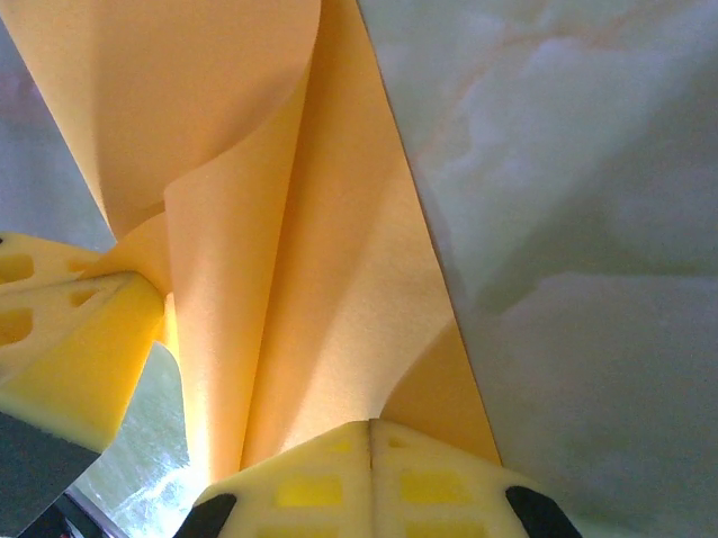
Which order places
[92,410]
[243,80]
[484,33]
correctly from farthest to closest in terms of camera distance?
1. [92,410]
2. [243,80]
3. [484,33]

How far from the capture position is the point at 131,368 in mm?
105

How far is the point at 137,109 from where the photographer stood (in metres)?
0.10

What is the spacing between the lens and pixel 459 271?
0.221 feet

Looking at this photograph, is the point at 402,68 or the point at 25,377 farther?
the point at 25,377

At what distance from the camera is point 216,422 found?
115 millimetres

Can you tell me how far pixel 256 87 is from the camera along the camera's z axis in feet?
0.25

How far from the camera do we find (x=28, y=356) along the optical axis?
8.4 centimetres

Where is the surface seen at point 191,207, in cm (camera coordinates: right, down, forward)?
(-3.2, -1.2, 8.5)

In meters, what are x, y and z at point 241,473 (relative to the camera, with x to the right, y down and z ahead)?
(-0.019, 0.033, 0.070)

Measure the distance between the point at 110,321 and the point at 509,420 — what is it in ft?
0.28

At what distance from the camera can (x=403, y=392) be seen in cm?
8.4

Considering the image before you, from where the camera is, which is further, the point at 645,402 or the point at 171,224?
the point at 171,224

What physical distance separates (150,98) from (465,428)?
0.307 feet

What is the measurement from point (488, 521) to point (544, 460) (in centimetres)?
1.9

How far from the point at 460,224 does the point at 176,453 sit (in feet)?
0.53

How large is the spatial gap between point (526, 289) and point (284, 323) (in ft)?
0.17

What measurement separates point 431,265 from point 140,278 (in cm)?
7.4

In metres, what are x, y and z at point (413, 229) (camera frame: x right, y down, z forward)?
(0.009, -0.006, 0.070)

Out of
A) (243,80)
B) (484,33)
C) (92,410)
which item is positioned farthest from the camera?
(92,410)

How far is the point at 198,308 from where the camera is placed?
0.315 feet

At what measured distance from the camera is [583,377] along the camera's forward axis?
0.202ft

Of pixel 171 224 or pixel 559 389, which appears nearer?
pixel 559 389
